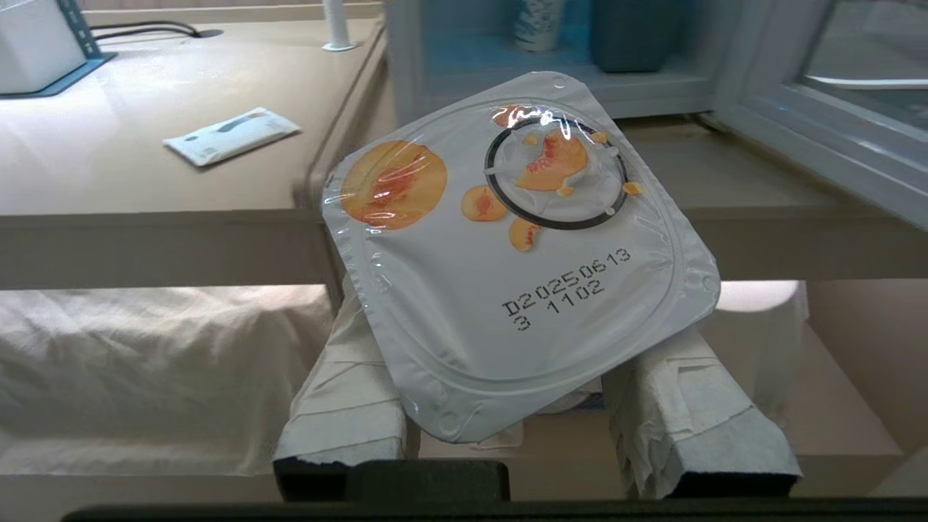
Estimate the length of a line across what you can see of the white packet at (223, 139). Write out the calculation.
True size ≈ 12.0 cm
Opposite edges: (181, 154), (286, 118)
Size in pixels = √((286 - 181)² + (154 - 118)²) = 111 px
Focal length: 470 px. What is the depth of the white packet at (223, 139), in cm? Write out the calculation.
Depth = focal length × true size / size in pixels = 470 × 12.0 / 111 = 50.8 cm
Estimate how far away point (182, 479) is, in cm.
77.9
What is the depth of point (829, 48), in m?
0.422
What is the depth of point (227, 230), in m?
0.445
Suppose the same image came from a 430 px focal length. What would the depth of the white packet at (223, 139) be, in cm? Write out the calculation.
Depth = focal length × true size / size in pixels = 430 × 12.0 / 111 = 46.5 cm
